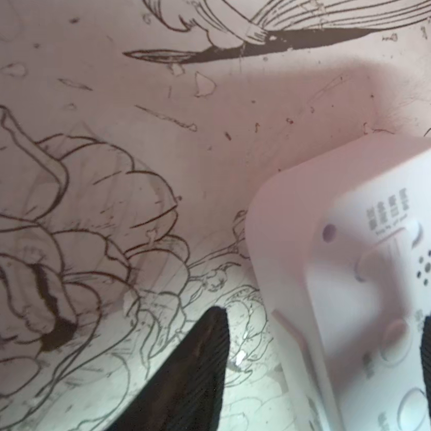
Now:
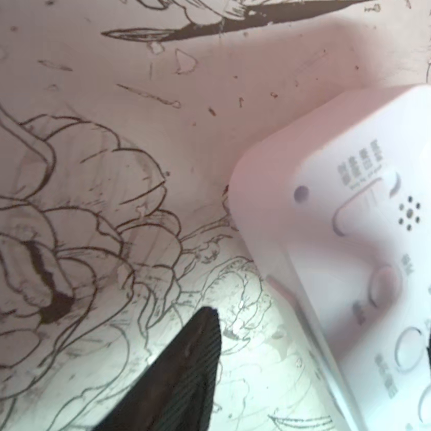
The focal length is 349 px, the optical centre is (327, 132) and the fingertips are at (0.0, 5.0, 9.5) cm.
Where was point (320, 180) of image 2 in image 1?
[348, 221]
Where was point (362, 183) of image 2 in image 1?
[387, 230]
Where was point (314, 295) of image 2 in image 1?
[326, 339]
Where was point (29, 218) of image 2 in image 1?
[37, 240]
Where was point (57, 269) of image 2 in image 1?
[62, 294]
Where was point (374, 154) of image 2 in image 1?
[402, 203]
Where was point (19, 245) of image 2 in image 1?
[25, 268]
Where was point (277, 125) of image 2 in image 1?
[298, 155]
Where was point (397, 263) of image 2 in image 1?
[411, 318]
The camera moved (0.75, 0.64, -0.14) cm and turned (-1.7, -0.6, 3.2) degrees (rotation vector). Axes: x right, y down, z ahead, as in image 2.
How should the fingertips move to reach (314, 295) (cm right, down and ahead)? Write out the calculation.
In image 1: (326, 339)
Lens distortion: small
Without the rotation = (326, 339) rotated by (1.7, 0.6, -3.2) degrees = (341, 325)
Parallax in y = 325 - 295 = 30 px
Pixels from centre = 325 - 132 = 193 px
Depth = (focal length * move down - pixels from centre * move ahead) / parallax = (349 * 0.64 - 193 * (-0.14)) / 30 = (223.36 - (-27.02)) / 30 = 250.38 / 30 = 8.3 cm
Right of the camera ~ -0.3 cm
Down from the camera ~ 3.7 cm
From the fingertips = (right, down, depth) - fingertips = (-0.3, 3.7, 8.3) - (0.0, 5.0, 9.5) = (-0.3, -1.3, -1.2) cm
If I closed now, would that point be between the fingertips? maybe
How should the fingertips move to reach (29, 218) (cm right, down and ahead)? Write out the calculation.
In image 1: (37, 240)
Lens distortion: small
Without the rotation = (37, 240) rotated by (1.7, 0.6, -3.2) degrees = (52, 243)
Parallax in y = 243 - 218 = 25 px
Pixels from centre = 243 - 132 = 111 px
Depth = (focal length * move down - pixels from centre * move ahead) / parallax = (349 * 0.64 - 111 * (-0.14)) / 25 = (223.36 - (-15.54)) / 25 = 238.9 / 25 = 9.6 cm
Right of the camera ~ -8.3 cm
Down from the camera ~ 2.2 cm
From the fingertips = (right, down, depth) - fingertips = (-8.3, 2.2, 9.6) - (0.0, 5.0, 9.5) = (-8.3, -2.8, 0.1) cm
If I closed now, would that point be between the fingertips? no
